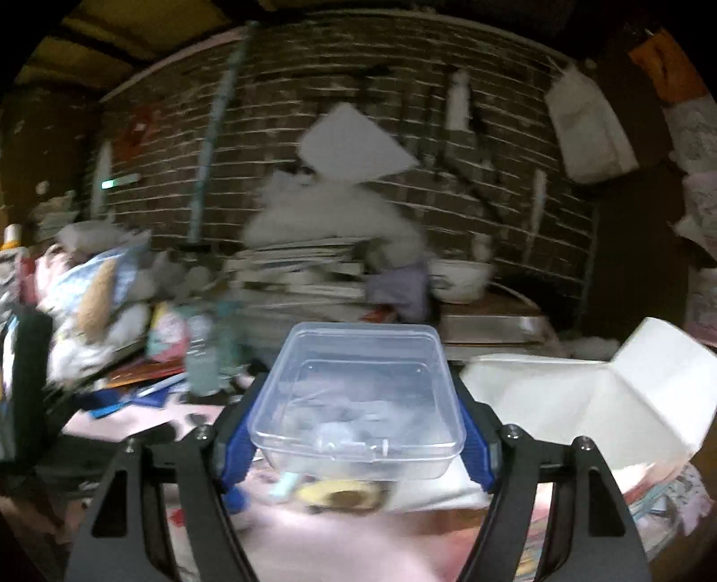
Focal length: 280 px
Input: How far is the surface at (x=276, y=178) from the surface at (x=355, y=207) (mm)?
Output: 235 mm
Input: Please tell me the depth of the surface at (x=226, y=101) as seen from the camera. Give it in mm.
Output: 608 mm
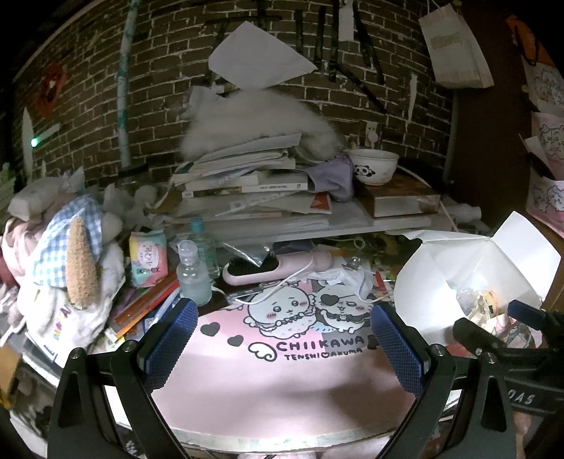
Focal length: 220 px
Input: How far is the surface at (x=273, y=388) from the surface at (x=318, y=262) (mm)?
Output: 231 mm
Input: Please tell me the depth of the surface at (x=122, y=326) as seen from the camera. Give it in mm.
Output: 241 mm
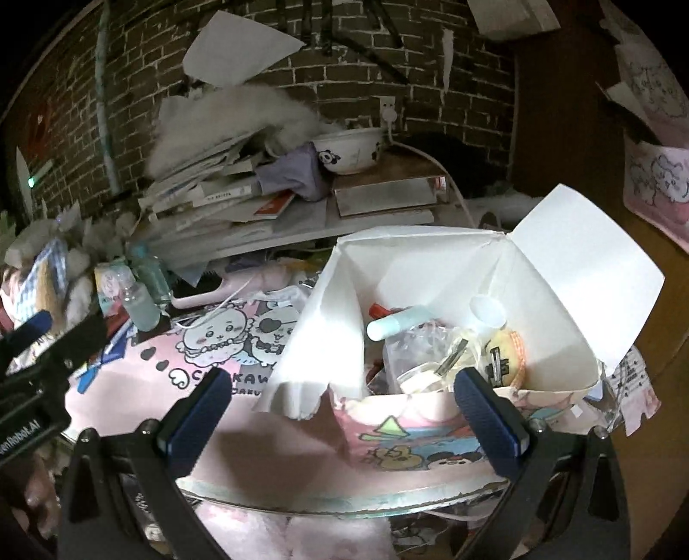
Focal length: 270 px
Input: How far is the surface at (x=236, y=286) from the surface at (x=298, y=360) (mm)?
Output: 265 mm
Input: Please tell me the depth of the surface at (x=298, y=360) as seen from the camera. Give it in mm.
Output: 140 mm
